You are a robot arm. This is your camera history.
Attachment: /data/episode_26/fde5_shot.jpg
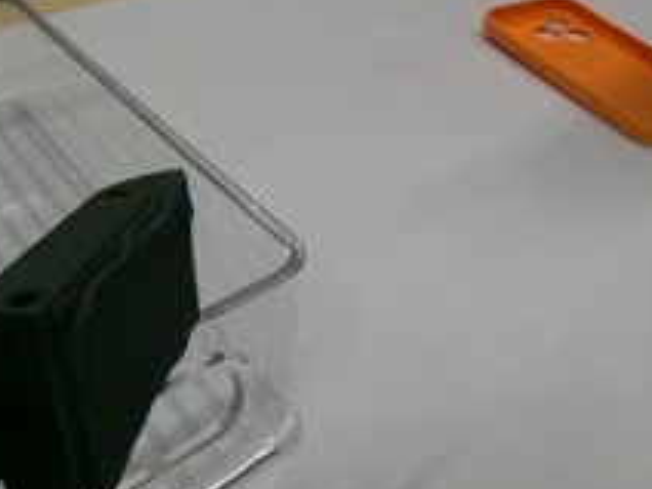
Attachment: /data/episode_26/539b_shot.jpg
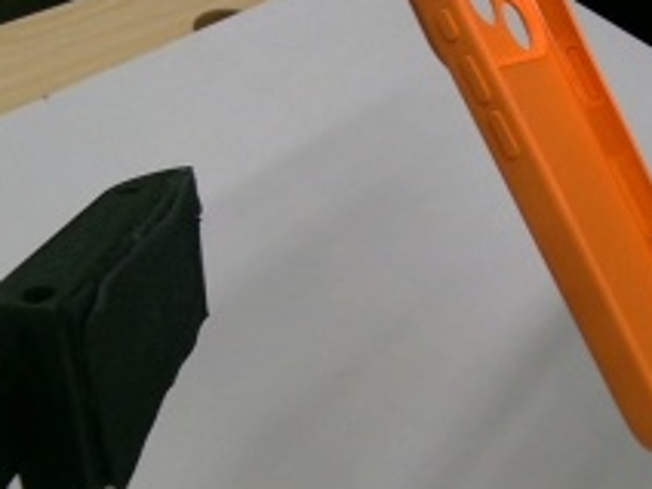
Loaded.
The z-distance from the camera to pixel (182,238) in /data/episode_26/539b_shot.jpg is 9.4 cm.
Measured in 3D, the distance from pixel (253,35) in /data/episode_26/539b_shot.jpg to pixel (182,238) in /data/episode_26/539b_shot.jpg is 38.7 cm.
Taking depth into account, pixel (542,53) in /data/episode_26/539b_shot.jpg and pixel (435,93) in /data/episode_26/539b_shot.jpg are 23.6 cm apart.
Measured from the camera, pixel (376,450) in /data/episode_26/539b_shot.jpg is 29.2 cm away.
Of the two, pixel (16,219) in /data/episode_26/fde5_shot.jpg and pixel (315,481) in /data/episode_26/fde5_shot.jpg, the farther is pixel (16,219) in /data/episode_26/fde5_shot.jpg.
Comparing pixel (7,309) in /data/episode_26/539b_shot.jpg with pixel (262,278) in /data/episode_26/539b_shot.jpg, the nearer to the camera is pixel (7,309) in /data/episode_26/539b_shot.jpg.
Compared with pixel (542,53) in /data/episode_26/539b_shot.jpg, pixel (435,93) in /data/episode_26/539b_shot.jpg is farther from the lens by 23.3 cm.
